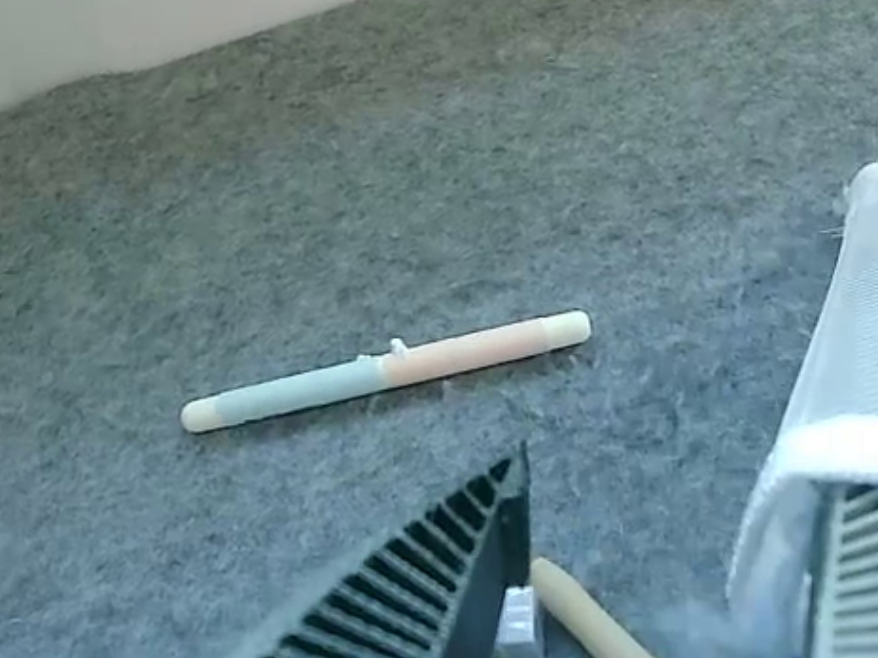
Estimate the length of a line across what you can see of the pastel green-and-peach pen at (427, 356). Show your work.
Real span ≈ 14.2 cm
Opposite edges: (183, 413), (588, 319)
Span in the image = √((588 − 183)² + (413 − 319)²) = 416 px
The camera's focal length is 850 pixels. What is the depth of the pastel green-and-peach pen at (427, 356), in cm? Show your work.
Depth = focal length × real span / span in the image = 850 × 14.2 / 416 = 29.0 cm
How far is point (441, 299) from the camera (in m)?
0.316
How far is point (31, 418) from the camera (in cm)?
31.4
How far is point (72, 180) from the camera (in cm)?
39.9
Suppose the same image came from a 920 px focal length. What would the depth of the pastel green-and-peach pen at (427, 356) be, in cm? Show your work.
Depth = focal length × real span / span in the image = 920 × 14.2 / 416 = 31.4 cm
